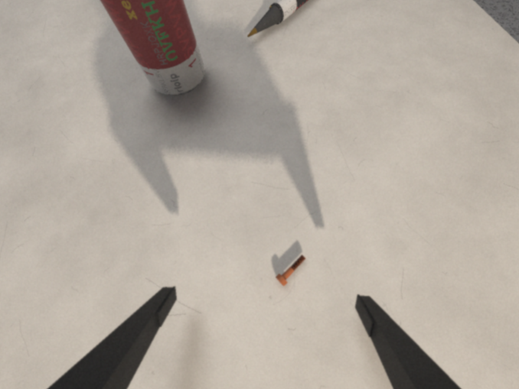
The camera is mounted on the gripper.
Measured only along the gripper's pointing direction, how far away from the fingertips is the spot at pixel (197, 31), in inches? The fingertips would draw even with the spot at pixel (197, 31) after a forward move of 7.4 in.
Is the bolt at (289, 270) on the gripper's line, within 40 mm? Yes
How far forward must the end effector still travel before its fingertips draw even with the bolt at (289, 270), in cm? Measured along the approach axis, the fingertips are short of the bolt at (289, 270) by 2.6 cm.
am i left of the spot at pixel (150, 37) No
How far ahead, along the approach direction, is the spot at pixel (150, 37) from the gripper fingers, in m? Along the tool axis, the spot at pixel (150, 37) sits beyond the tool tip by 0.087 m.
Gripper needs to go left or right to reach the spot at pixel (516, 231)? The spot at pixel (516, 231) is positioned to the gripper's right.
